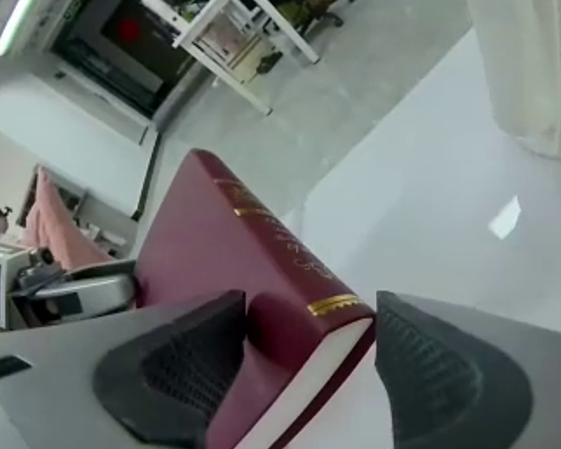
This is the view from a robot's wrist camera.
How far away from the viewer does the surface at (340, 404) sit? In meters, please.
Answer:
0.30
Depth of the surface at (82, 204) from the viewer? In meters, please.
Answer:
2.66
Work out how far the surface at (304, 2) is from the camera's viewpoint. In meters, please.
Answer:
1.67
